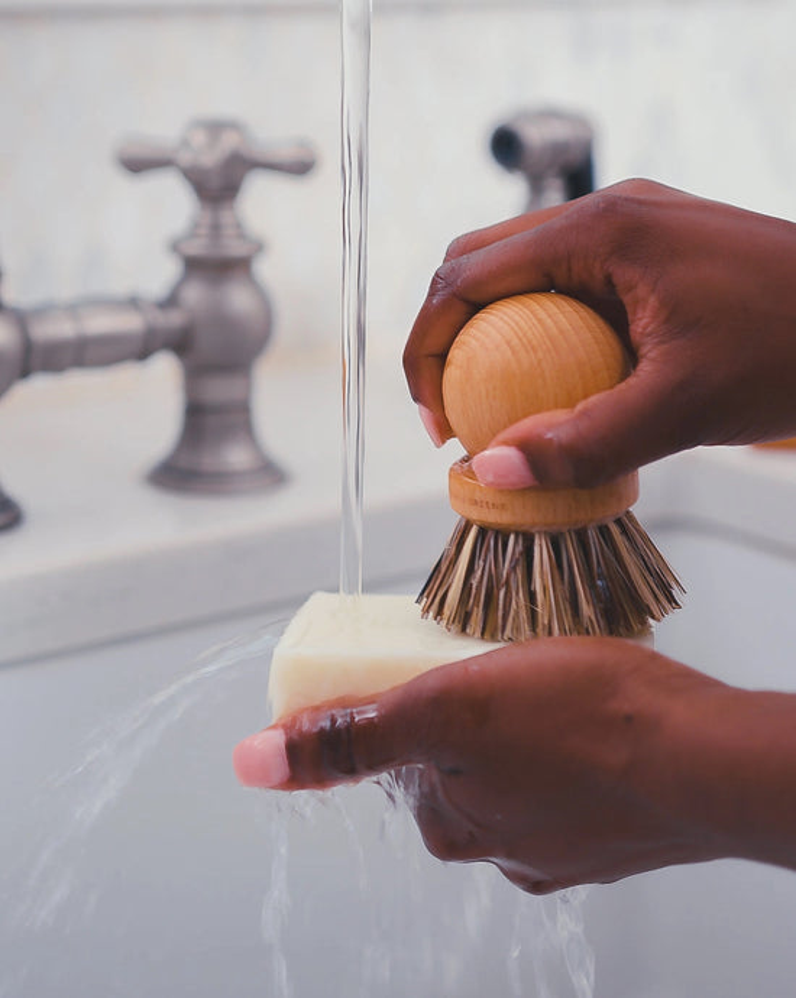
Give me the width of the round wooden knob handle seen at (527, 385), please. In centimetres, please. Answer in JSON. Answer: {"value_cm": 4.5}
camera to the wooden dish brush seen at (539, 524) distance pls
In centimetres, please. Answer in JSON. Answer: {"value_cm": 52.1}
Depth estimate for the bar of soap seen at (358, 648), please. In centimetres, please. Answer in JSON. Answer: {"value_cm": 53.0}
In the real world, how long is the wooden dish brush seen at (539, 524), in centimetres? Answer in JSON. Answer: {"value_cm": 9.0}
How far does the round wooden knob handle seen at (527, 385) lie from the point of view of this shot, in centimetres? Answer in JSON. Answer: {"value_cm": 51.0}
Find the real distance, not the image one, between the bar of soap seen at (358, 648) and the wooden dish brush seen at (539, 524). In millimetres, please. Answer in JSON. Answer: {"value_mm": 59}
